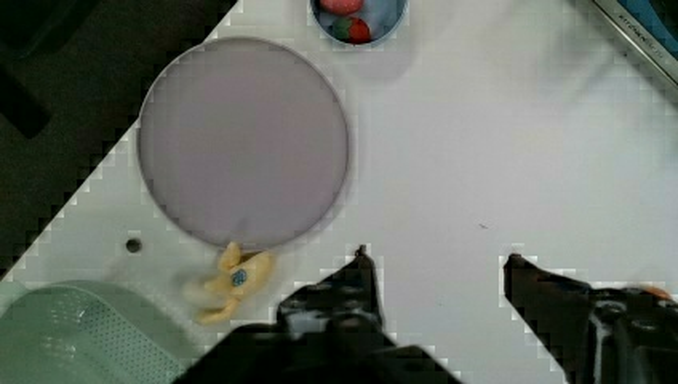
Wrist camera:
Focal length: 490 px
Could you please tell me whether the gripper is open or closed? Open
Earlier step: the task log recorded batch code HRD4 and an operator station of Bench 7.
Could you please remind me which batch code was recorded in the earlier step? HRD4
Please tell me the depth of the point @ (x=227, y=280) as seen from the camera. I need it in cm. Return JSON. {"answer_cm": 54.1}
In this picture, how far from the camera is the surface at (x=167, y=136), in cm? Return JSON. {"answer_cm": 54.3}
need distance the surface at (x=122, y=204) to the point @ (x=227, y=280)
I need it in cm. Return JSON. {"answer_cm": 15.0}
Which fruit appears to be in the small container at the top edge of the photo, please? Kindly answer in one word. Strawberry
Checking: how far is the surface at (x=520, y=151) from my camera right now, in cm? Return JSON. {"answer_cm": 57.9}
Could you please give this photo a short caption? Robot gripper above a white tabletop
